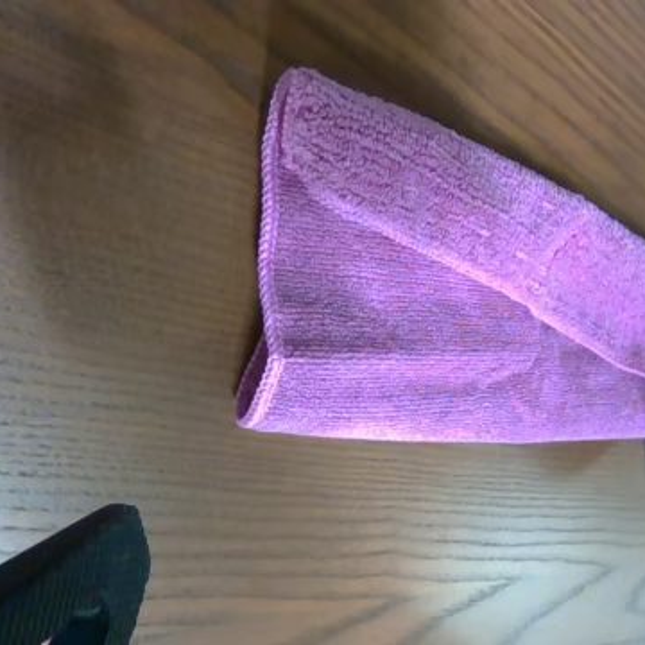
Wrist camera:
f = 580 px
Query: Exercise: find the lateral displacement from the fingertips to the cloth at x=481, y=319. I need it in centimetres. Positive means right.
Result: +3.5
Query: How far must you still advance to be level with the cloth at x=481, y=319? I need it in centimetres.
Result: 15.6
